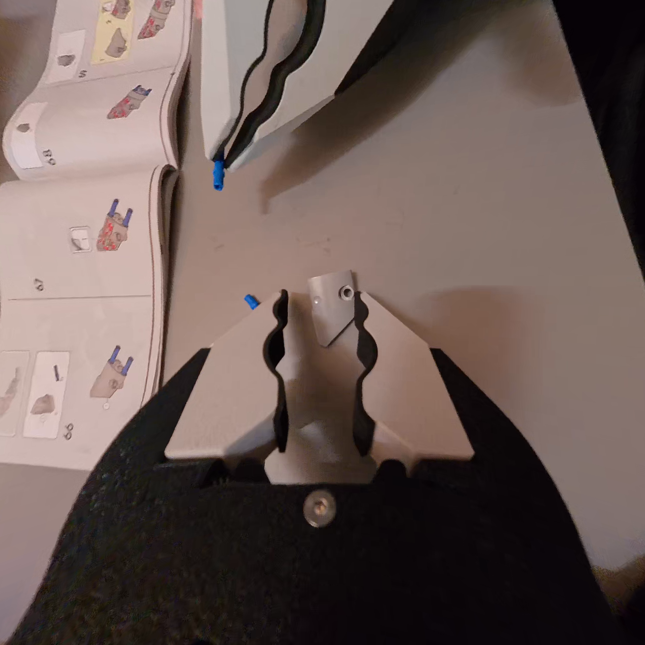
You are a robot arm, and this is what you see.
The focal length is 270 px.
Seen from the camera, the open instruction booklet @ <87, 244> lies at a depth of 17.4 centimetres.
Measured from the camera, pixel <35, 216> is 17.9 centimetres away.
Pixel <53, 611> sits 4.1 centimetres from the camera.
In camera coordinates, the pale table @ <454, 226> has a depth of 15.3 centimetres.
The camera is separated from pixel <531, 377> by 13.6 centimetres.
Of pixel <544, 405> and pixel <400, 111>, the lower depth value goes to pixel <544, 405>.
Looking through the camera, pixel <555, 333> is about 13.7 centimetres away.
